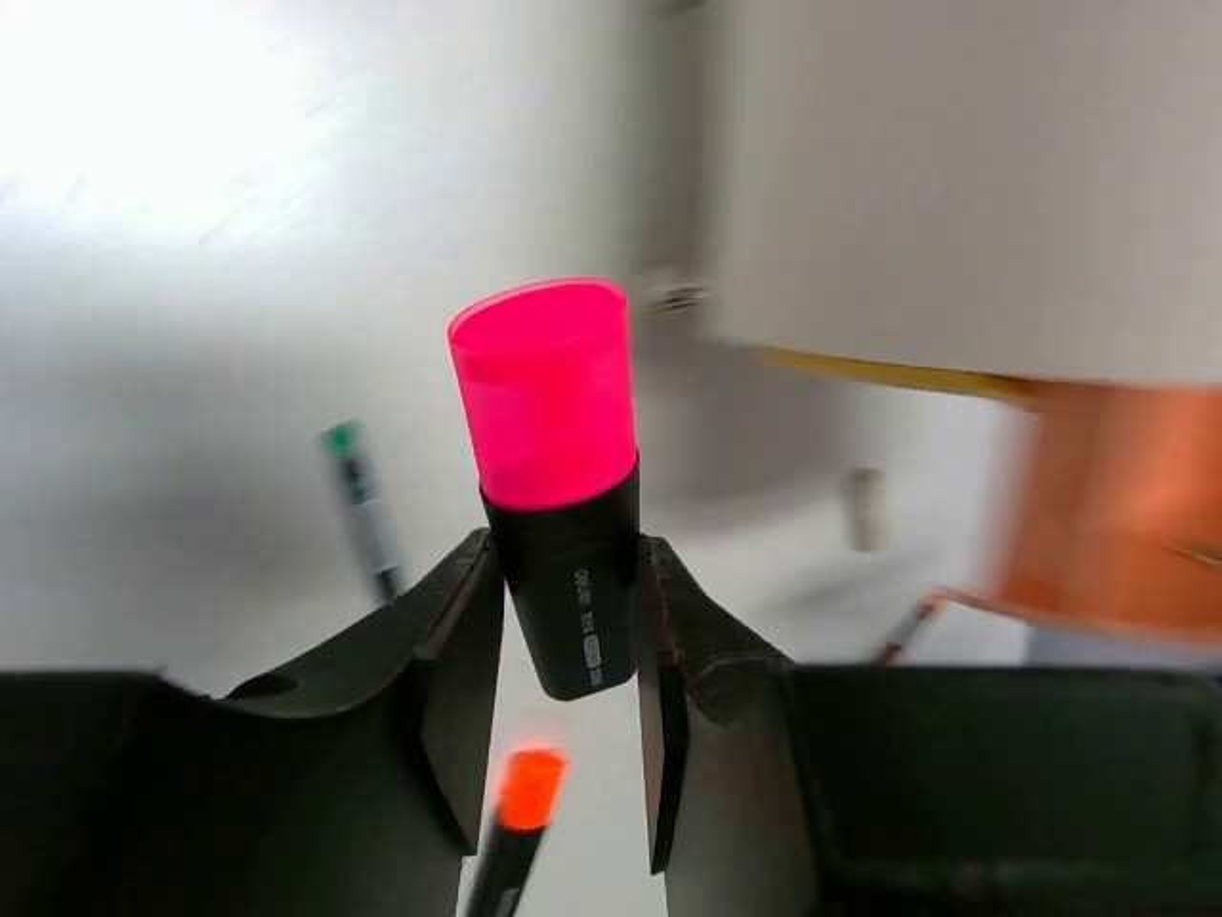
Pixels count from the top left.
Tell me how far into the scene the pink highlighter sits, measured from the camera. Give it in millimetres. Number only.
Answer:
110
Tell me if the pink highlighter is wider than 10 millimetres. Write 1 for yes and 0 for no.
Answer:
1
